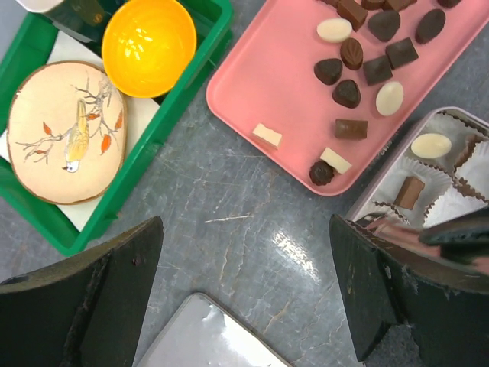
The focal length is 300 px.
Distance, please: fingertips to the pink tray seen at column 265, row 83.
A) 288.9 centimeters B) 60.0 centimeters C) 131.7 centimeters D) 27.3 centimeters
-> D
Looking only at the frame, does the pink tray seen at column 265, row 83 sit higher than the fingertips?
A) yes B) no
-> A
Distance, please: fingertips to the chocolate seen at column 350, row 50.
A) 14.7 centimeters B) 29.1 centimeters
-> B
